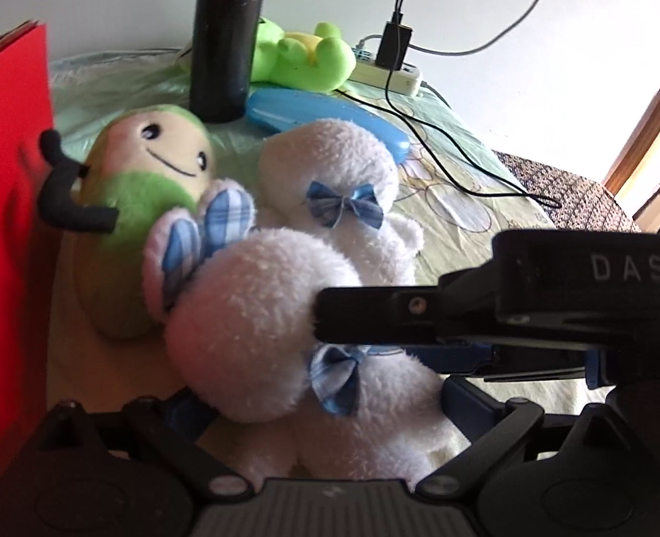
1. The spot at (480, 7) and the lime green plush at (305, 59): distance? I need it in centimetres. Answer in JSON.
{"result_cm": 41.0}
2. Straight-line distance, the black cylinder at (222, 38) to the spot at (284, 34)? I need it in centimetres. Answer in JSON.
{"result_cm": 13.7}
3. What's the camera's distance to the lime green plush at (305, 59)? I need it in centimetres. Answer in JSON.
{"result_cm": 34.0}
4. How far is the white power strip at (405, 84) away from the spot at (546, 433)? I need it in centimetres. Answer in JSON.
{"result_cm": 47.9}
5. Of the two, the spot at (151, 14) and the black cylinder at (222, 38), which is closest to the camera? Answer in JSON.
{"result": "black cylinder at (222, 38)"}
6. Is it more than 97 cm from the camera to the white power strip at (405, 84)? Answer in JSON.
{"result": false}
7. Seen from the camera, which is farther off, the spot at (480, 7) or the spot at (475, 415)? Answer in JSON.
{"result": "spot at (480, 7)"}
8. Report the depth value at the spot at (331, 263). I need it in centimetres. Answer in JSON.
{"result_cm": 11.4}
